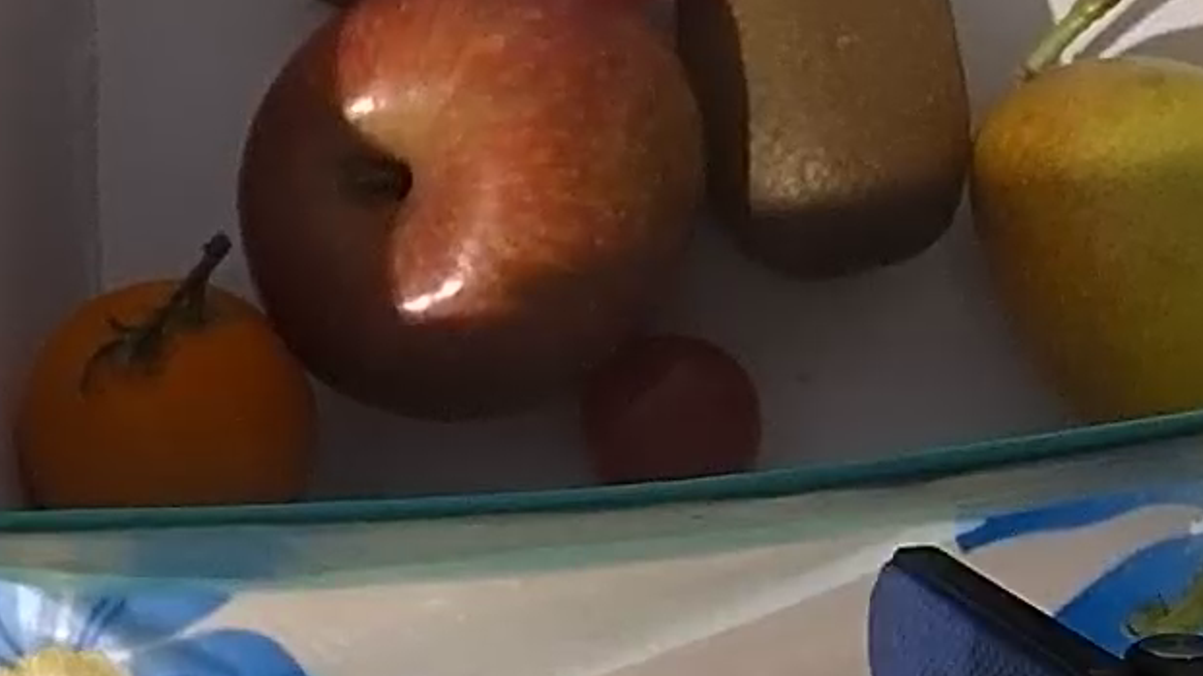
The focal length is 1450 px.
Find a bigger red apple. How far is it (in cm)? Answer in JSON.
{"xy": [467, 194], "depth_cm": 18.9}
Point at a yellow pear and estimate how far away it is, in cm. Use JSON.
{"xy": [1176, 246], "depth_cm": 17.4}
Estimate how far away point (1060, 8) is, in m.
0.240
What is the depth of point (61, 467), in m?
0.188
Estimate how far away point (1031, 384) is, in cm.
21.7
